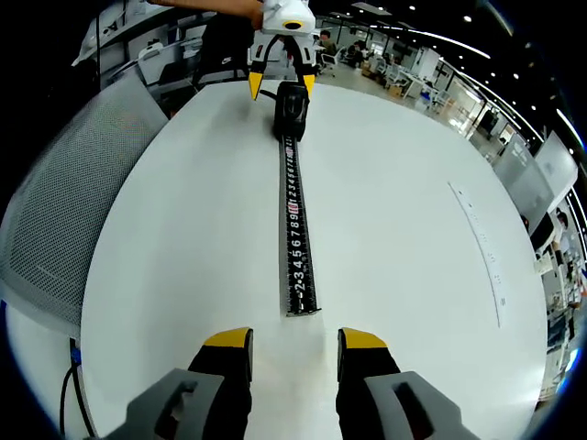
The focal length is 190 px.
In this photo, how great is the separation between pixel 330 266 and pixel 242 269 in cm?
8.0

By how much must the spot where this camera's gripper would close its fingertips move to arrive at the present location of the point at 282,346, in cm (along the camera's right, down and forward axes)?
(-1.4, 2.8, 1.3)

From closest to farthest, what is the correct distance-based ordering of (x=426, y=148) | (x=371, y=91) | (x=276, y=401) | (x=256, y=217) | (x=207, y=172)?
(x=276, y=401) < (x=256, y=217) < (x=207, y=172) < (x=426, y=148) < (x=371, y=91)

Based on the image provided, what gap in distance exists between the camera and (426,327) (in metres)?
0.154

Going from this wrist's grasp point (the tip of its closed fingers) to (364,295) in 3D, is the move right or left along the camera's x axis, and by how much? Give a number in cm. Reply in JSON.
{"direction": "right", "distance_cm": 6.0}

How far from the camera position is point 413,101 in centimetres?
310.8

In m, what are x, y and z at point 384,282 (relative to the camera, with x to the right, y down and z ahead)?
(0.089, 0.048, 0.175)

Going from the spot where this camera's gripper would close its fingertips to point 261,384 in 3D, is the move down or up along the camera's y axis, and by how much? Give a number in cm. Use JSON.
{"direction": "down", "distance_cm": 5.8}

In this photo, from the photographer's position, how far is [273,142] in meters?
0.268

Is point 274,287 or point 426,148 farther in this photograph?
point 426,148

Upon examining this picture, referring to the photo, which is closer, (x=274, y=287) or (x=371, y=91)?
(x=274, y=287)

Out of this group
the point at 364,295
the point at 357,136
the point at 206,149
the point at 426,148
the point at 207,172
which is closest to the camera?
the point at 364,295

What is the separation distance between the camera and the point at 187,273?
156 mm

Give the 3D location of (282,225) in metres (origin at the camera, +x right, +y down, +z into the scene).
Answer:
(-0.013, -0.010, 0.193)

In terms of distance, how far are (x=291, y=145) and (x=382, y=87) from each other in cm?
481.5

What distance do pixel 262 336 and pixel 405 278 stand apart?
154 millimetres

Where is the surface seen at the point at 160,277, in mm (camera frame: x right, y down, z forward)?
(-128, 41, 149)

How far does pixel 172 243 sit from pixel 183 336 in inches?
3.63

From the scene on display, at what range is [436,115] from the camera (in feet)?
9.596

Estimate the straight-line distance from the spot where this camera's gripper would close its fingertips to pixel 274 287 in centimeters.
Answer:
4.6

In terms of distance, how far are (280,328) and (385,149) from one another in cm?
33.3

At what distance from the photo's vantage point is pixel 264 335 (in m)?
0.141

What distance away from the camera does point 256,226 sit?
0.190m

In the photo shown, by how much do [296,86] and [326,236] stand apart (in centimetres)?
21.7

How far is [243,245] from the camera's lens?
17.8 centimetres

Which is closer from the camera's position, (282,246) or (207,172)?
(282,246)

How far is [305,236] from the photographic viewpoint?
0.583 feet
